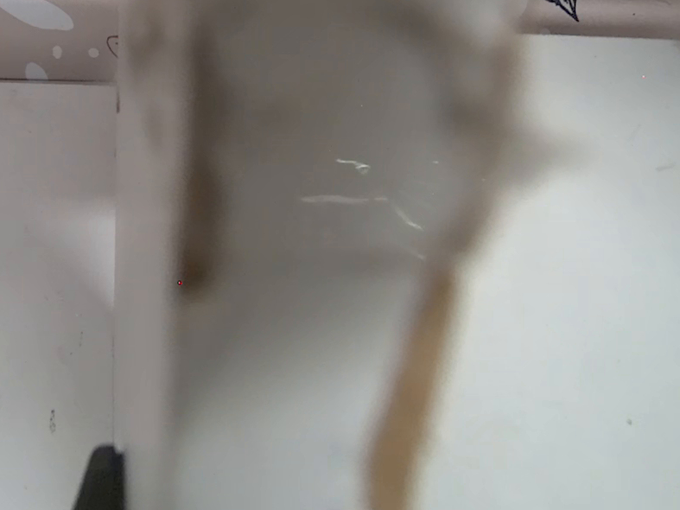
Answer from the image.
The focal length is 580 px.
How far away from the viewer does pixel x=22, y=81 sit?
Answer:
Roughly 0.424 meters from the viewpoint.
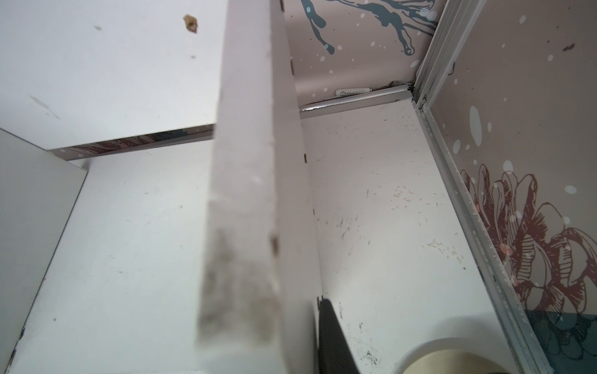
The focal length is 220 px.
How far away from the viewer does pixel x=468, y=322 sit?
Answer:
Roughly 0.319 meters from the viewpoint.
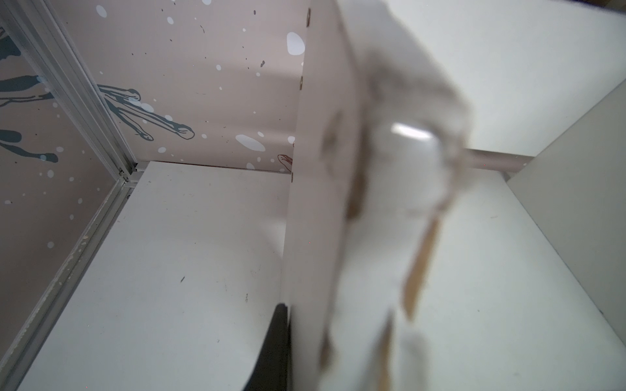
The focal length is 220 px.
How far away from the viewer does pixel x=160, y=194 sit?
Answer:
Roughly 0.425 meters from the viewpoint.
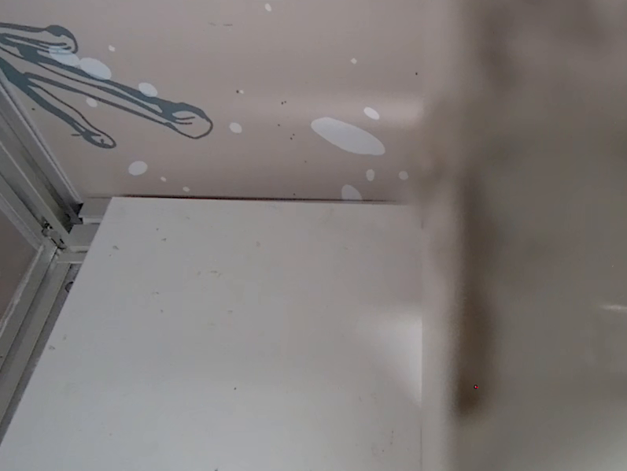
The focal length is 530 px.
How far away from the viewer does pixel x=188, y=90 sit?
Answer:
Roughly 0.484 meters from the viewpoint.
